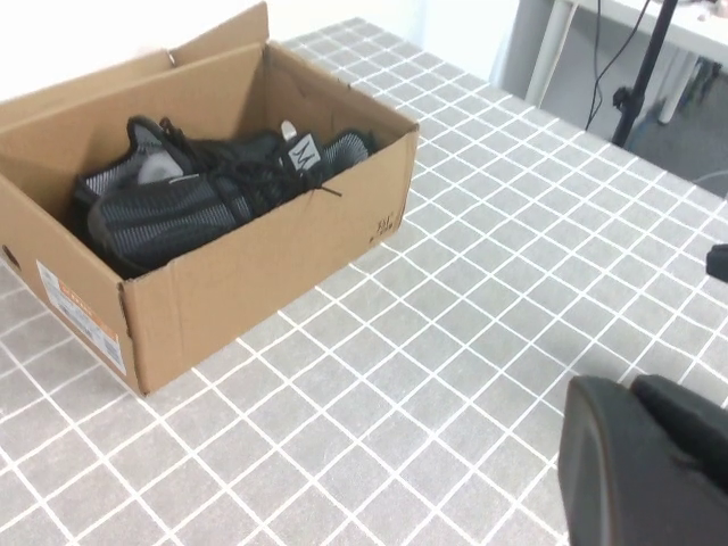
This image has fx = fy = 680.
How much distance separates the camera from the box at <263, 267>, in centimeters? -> 54.6cm
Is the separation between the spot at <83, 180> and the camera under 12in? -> Nope
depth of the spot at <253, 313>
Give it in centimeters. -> 57.5cm
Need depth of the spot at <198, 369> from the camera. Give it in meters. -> 0.557m
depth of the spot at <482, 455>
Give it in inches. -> 20.4in
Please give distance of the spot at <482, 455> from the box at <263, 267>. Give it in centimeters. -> 22.3cm
